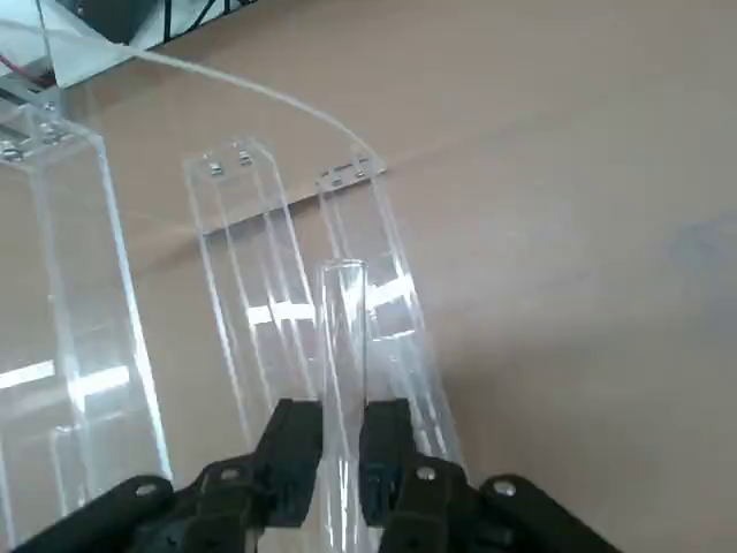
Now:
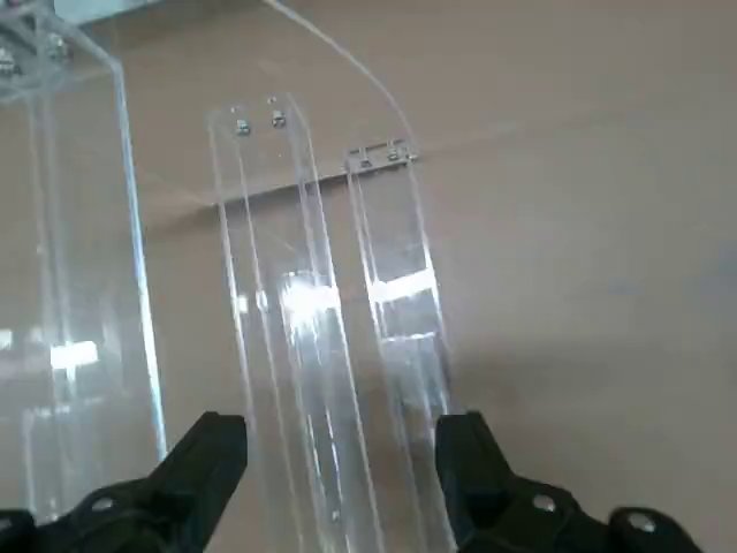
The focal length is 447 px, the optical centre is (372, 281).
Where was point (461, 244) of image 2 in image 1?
[430, 248]
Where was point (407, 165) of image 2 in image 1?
[371, 181]
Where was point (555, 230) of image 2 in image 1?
[515, 226]
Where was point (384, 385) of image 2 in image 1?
[371, 382]
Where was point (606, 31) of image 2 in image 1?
[547, 35]
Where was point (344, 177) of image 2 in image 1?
[317, 197]
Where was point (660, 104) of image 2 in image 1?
[603, 98]
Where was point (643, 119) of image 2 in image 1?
[588, 114]
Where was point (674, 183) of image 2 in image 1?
[622, 171]
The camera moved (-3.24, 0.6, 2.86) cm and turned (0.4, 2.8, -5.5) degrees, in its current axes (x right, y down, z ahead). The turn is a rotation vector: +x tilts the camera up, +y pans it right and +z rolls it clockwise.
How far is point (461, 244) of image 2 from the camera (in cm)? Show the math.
In image 1: (430, 248)
Lens distortion: small
Without the rotation = (430, 248) rotated by (-0.4, -2.8, 5.5) degrees = (411, 256)
Disparity in x = 411 - 461 = -50 px
Pixels from centre = 411 - 372 = 39 px
Depth = (focal length * move right - pixels from centre * move ahead) / disparity = (447 * (-3.24) - 39 * 2.86) / (-50) = (-1448.28 - 111.54) / (-50) = -1559.82 / (-50) = 31.2 cm
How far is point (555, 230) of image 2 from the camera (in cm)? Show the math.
In image 1: (515, 226)
Lens distortion: small
Without the rotation = (515, 226) rotated by (-0.4, -2.8, 5.5) degrees = (496, 243)
Disparity in x = 496 - 555 = -59 px
Pixels from centre = 496 - 372 = 124 px
Depth = (focal length * move right - pixels from centre * move ahead) / disparity = (447 * (-3.24) - 124 * 2.86) / (-59) = (-1448.28 - 354.64) / (-59) = -1802.92 / (-59) = 30.6 cm
